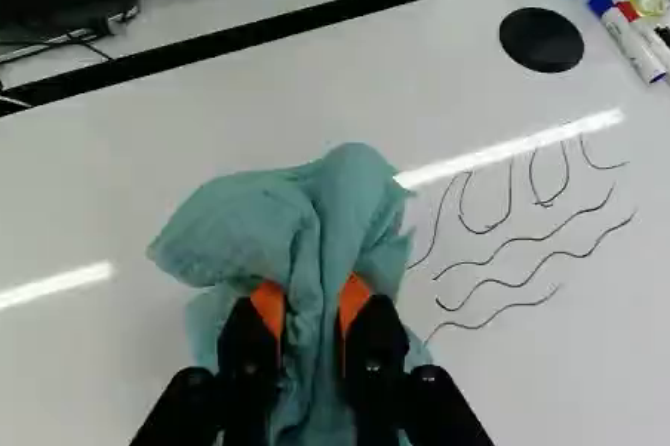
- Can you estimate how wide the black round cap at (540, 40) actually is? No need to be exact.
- Width-wise, the black round cap at (540, 40) comes in at 4 in.
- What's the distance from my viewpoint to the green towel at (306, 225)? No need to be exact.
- Judging by eye, the green towel at (306, 225) is 6 in from the camera.
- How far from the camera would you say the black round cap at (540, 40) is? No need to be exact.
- The black round cap at (540, 40) is at a depth of 15 in.
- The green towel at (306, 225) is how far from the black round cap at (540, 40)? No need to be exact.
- Straight-line distance, the black round cap at (540, 40) to the green towel at (306, 225): 15 in.
